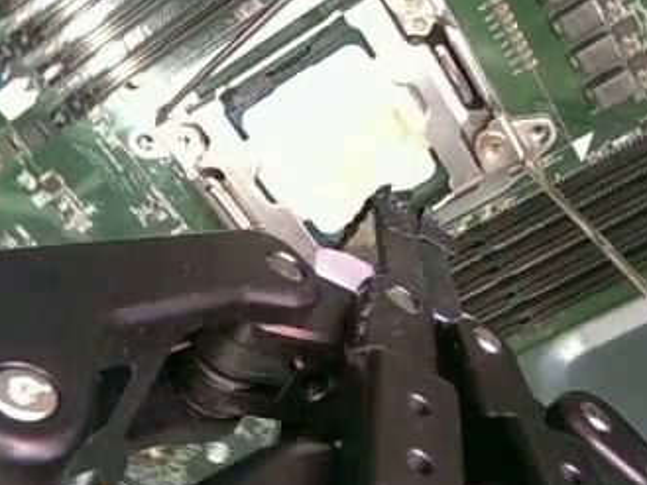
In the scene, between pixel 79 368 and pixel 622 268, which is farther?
pixel 622 268

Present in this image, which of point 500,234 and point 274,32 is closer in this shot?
point 274,32

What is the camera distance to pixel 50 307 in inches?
3.18

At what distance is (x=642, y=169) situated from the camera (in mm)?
216

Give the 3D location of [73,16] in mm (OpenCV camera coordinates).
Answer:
(-64, -58, 205)

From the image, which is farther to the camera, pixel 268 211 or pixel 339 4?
pixel 268 211

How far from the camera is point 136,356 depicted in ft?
0.300

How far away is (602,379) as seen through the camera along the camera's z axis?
22.4cm

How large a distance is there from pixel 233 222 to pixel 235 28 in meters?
0.054

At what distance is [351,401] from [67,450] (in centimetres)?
3.6

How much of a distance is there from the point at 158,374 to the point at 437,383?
0.125 ft

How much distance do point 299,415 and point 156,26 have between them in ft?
0.434

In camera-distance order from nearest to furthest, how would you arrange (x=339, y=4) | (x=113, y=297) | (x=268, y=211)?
(x=113, y=297) < (x=339, y=4) < (x=268, y=211)

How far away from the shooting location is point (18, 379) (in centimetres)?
7.0

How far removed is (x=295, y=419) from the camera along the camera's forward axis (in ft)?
0.359

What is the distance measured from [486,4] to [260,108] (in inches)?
2.51

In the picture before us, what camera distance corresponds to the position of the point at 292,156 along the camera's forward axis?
0.214 metres

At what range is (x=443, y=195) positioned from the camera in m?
0.219

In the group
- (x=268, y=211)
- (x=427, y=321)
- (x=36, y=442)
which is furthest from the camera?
(x=268, y=211)

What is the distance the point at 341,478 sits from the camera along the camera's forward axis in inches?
3.11

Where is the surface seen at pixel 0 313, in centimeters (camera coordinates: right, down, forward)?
(-3.2, 0.7, 7.7)

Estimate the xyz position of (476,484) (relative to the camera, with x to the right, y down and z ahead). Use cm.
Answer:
(2.0, 3.2, 10.0)
